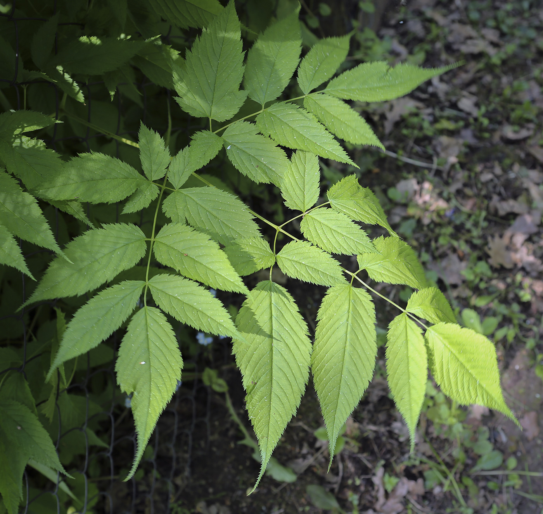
Q: So how far away from us is the light green leaflet at (x=271, y=362) in this picture? (Unit: centimeters)
A: ~26.7 centimetres
Q: Looking at this photo, what's the depth of the surface at (x=92, y=334)? (Unit: centimeters)
A: ~23.9 centimetres
Q: I'm wondering how far the surface at (x=41, y=178) is from the surface at (x=440, y=338). (Unit: centimeters)
A: ~22.2 centimetres
Q: Roughly how far is the light green leaflet at (x=271, y=362) from the surface at (x=292, y=138) in the actual scene? (Unit: centimeters)
A: ~11.9 centimetres
